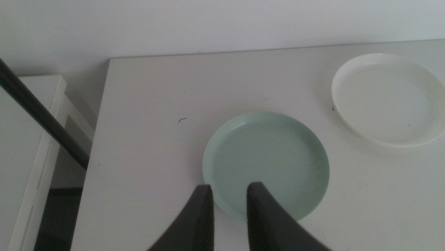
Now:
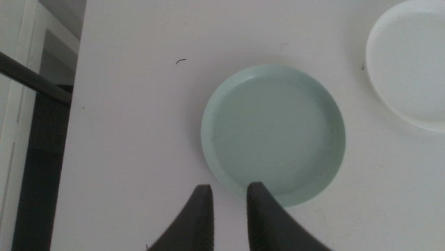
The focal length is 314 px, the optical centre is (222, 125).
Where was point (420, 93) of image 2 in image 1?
[385, 122]
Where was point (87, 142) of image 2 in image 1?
[102, 192]
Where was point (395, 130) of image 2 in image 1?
[372, 153]
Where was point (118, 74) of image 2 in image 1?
[130, 134]
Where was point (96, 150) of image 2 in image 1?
[110, 198]
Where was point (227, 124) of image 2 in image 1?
[225, 163]
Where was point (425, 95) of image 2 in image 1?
[390, 123]
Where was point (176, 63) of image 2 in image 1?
[179, 121]
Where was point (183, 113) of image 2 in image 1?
[186, 159]
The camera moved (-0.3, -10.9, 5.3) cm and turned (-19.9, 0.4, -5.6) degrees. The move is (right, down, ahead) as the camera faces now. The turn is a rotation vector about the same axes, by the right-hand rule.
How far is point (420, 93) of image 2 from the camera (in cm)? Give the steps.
Same point in image 1: (385, 122)
Lens distortion: small
Without the rotation = (385, 122) rotated by (19.9, -0.4, 5.6) degrees = (396, 26)
Disparity in y = 26 - 93 = -67 px
Pixels from centre = 26 - 125 = -99 px
Depth = (focal length * move down - pixels from centre * move ahead) / disparity = (314 * (-10.9) - (-99) * 5.3) / (-67) = (-3422.6 - (-524.7)) / (-67) = -2897.9 / (-67) = 43.3 cm
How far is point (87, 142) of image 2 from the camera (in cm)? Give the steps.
Same point in image 1: (102, 192)
Lens distortion: small
Without the rotation = (102, 192) rotated by (19.9, -0.4, 5.6) degrees = (100, 70)
Disparity in y = 70 - 142 = -72 px
Pixels from centre = 70 - 125 = -55 px
Depth = (focal length * move down - pixels from centre * move ahead) / disparity = (314 * (-10.9) - (-55) * 5.3) / (-72) = (-3422.6 - (-291.5)) / (-72) = -3131.1 / (-72) = 43.5 cm
